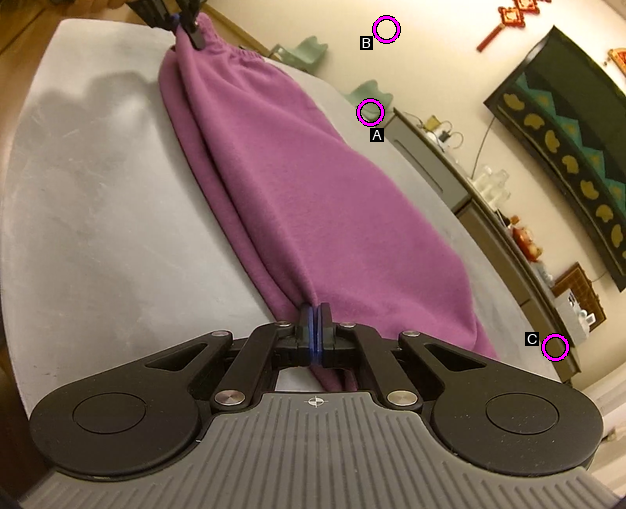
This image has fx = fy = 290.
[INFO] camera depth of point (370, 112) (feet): 5.5
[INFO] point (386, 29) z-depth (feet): 5.1
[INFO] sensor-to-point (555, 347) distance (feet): 3.5
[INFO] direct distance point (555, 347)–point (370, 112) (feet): 5.7
